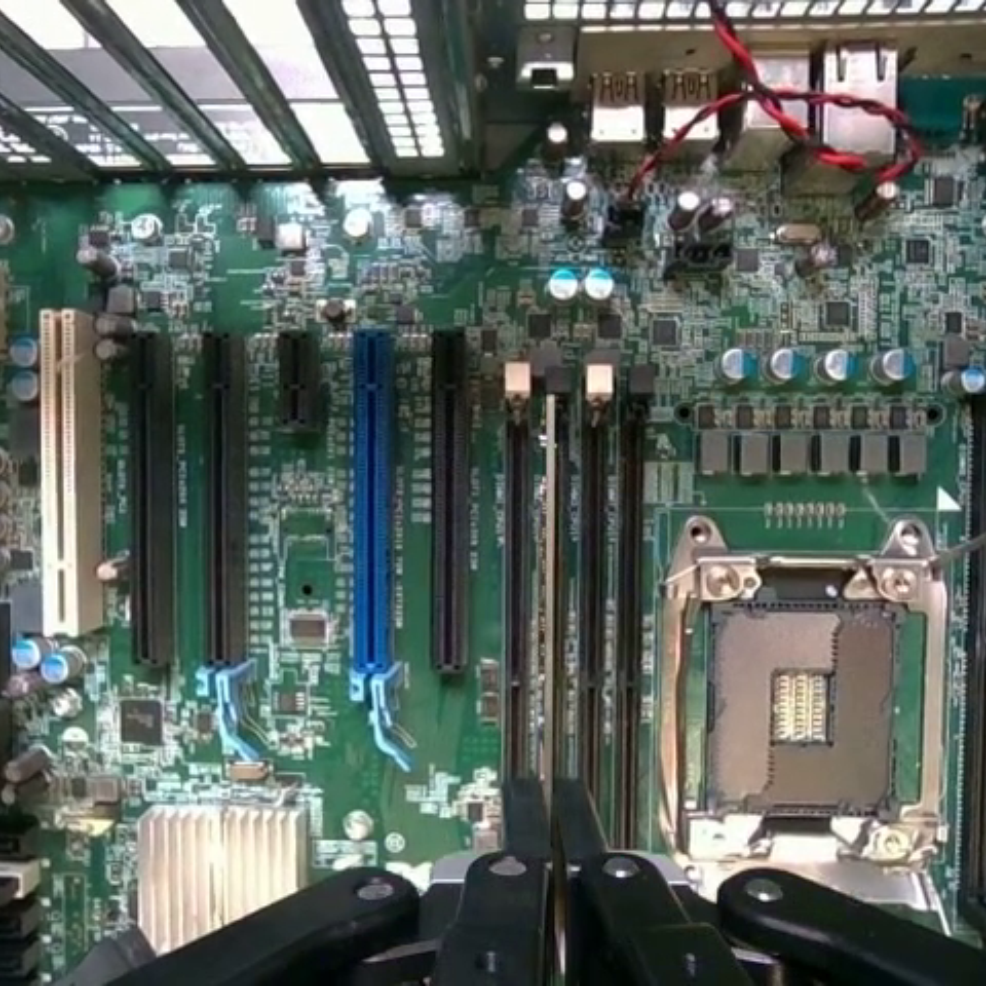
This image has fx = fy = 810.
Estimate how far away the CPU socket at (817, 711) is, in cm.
21.9
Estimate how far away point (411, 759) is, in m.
0.224
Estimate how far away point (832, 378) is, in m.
0.209
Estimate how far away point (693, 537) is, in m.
0.219
